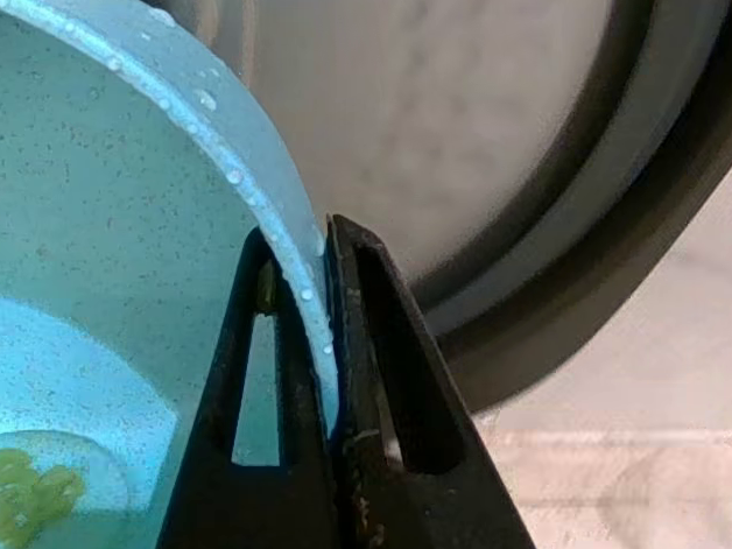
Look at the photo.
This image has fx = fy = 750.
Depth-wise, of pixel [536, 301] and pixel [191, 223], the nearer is pixel [191, 223].
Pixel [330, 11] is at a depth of 27.5 centimetres.
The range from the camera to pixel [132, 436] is 17.6 centimetres.
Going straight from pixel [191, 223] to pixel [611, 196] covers 22.9 centimetres.
